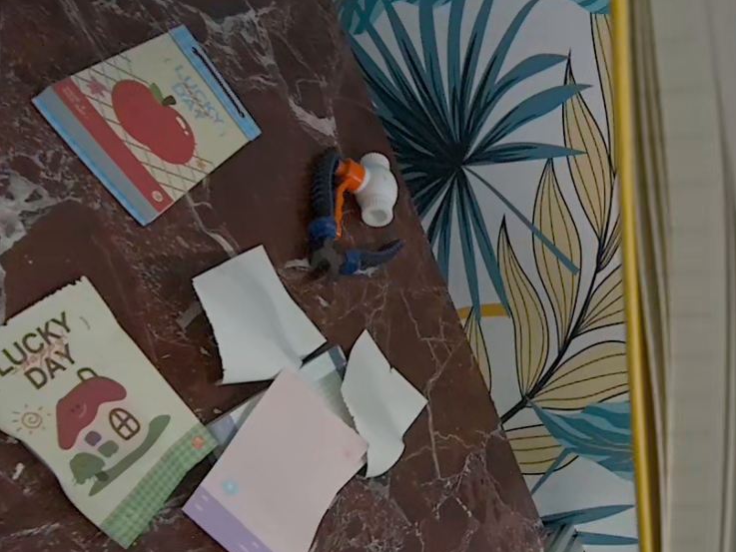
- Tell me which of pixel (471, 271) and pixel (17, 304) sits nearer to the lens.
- pixel (17, 304)
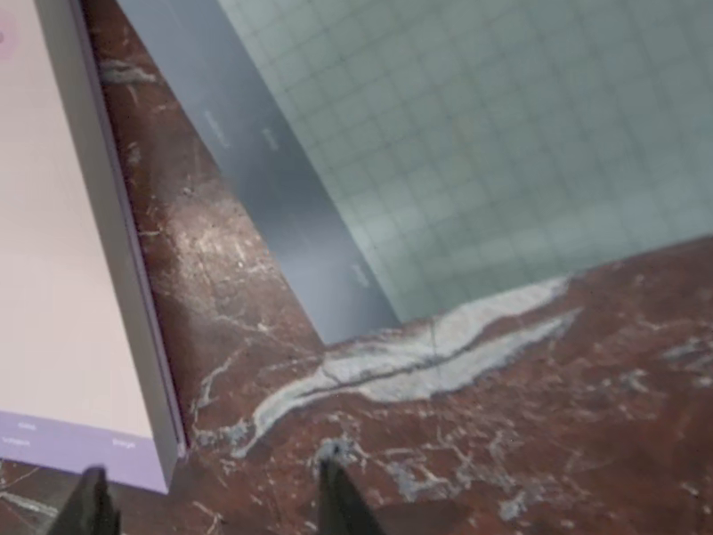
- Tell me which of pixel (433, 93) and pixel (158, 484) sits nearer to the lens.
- pixel (433, 93)
